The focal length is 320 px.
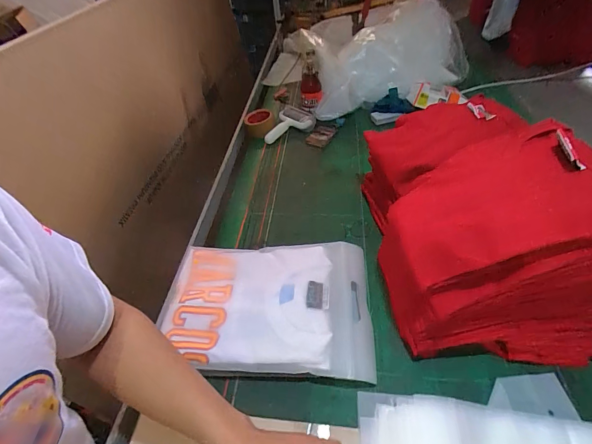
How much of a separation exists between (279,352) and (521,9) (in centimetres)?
148.8

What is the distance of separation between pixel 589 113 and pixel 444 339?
1109mm

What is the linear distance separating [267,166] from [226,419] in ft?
2.435

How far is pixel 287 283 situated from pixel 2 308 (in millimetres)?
396

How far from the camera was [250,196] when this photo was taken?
0.932m

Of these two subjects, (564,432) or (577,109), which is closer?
(564,432)

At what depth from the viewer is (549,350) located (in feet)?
1.602

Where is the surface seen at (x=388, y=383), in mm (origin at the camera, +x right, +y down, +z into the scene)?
(144, 250, 502)

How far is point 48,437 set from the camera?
231 millimetres

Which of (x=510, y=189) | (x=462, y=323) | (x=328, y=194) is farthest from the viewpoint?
(x=328, y=194)

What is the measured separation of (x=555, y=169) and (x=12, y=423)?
1.876 feet

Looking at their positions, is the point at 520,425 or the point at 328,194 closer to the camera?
the point at 520,425

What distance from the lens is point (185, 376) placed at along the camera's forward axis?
378mm

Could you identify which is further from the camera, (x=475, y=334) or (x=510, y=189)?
(x=475, y=334)

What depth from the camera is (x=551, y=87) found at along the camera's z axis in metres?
1.192

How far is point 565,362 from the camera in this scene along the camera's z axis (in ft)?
1.623

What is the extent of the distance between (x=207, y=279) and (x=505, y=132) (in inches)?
21.47

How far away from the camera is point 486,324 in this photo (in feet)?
1.523

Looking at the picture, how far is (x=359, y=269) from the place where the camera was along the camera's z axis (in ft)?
2.055

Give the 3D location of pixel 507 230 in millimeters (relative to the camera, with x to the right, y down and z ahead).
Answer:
(251, 11, 384)

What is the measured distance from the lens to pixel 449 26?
3.810ft

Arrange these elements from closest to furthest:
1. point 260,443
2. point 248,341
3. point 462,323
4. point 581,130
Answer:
point 260,443 < point 462,323 < point 248,341 < point 581,130

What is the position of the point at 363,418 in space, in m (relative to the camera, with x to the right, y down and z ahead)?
(0.098, 0.284, 0.468)
